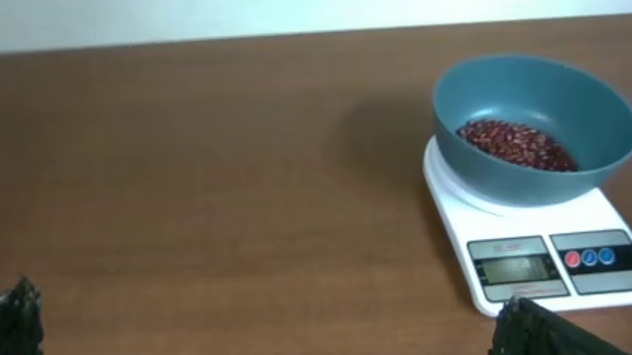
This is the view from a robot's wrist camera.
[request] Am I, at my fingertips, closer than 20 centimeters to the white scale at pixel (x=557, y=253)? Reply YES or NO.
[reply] NO
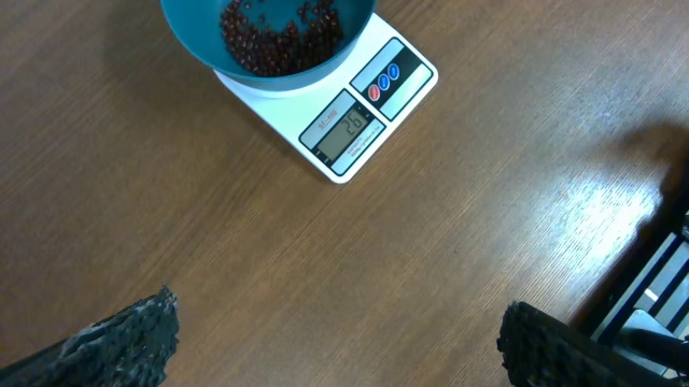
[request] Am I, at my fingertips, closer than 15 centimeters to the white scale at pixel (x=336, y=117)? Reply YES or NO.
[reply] NO
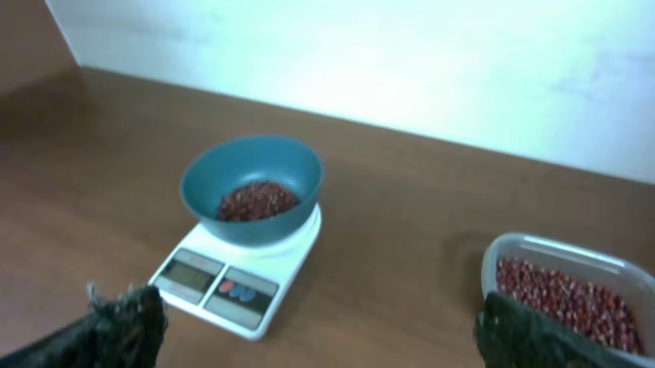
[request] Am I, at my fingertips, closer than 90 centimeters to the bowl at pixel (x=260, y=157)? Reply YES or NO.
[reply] YES
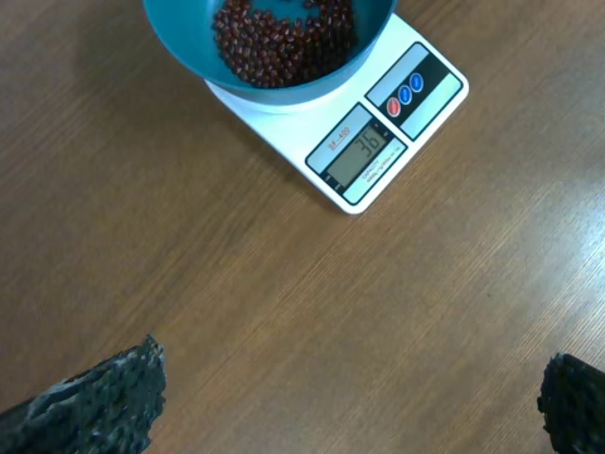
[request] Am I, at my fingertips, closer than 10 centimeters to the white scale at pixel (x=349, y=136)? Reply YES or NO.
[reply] NO
